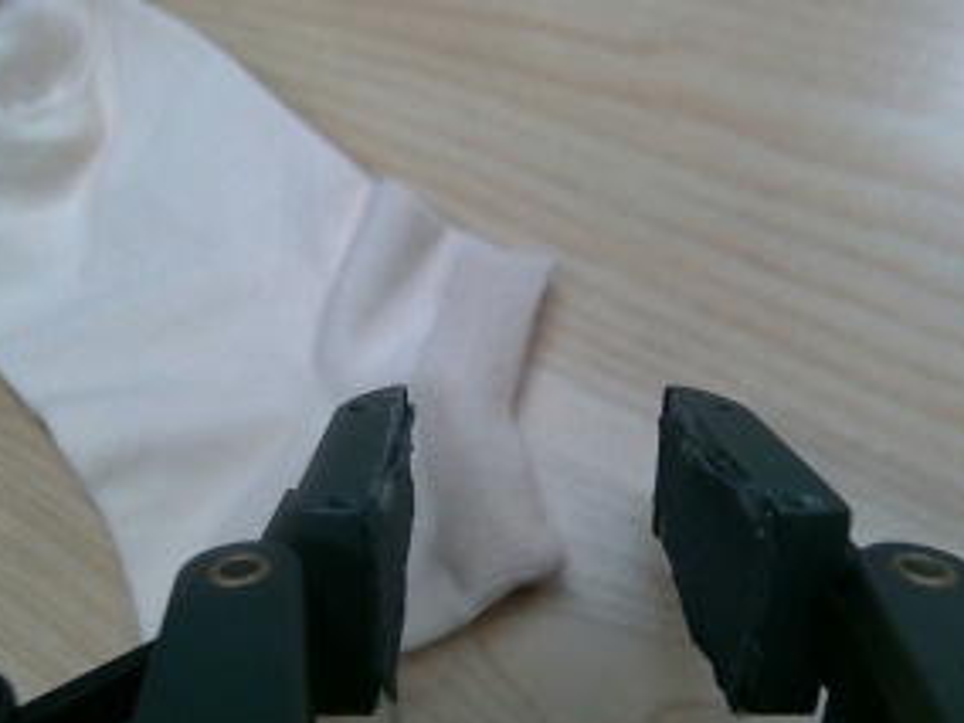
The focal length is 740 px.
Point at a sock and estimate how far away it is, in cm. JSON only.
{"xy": [201, 283], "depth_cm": 14.9}
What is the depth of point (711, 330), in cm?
13.4
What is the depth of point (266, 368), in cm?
13.4
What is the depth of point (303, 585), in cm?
6.5
